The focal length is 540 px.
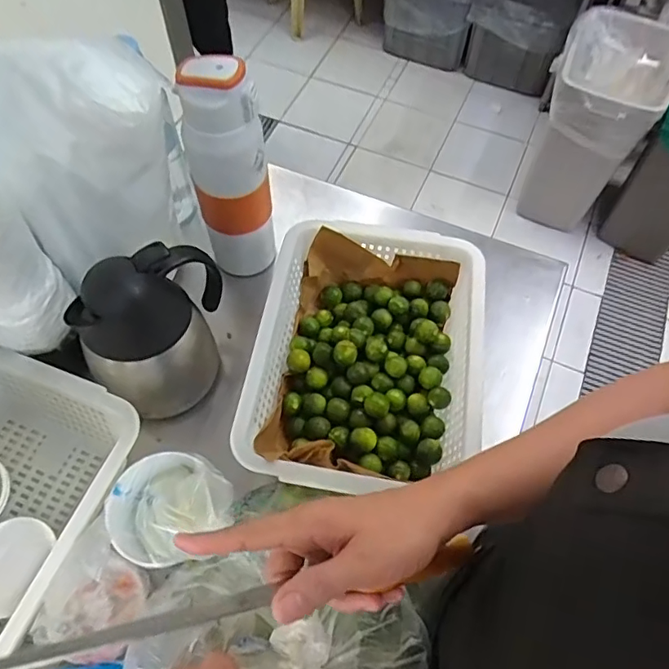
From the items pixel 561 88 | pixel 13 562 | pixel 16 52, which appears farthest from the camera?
pixel 561 88

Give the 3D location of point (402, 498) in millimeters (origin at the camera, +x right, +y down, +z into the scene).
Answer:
(45, 109, 357)

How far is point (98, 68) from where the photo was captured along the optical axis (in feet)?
1.392

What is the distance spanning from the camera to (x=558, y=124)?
1.548m

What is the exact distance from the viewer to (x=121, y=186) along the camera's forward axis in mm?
494

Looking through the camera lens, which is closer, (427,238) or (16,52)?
(16,52)

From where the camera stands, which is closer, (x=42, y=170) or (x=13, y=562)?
(x=42, y=170)

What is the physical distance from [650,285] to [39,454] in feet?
6.001

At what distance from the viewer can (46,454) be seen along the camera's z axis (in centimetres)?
59.6

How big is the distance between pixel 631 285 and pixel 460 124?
3.155 feet

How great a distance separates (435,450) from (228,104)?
0.394m

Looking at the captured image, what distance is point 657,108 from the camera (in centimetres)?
137.7

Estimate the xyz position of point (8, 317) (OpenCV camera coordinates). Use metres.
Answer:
(-0.308, -0.016, 0.507)

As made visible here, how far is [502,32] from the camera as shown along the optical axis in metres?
2.184

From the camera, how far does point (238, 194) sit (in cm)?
60.0

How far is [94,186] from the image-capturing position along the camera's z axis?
481 millimetres

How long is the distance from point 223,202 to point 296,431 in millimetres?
271

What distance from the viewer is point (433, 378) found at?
0.586 m

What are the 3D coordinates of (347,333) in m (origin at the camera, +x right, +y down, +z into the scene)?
(0.015, -0.001, 0.621)

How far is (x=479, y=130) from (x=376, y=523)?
7.133 ft

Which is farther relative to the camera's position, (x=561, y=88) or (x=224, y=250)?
(x=561, y=88)

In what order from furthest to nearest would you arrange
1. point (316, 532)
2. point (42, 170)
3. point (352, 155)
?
point (352, 155) > point (42, 170) > point (316, 532)

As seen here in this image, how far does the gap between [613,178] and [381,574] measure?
201.3 centimetres
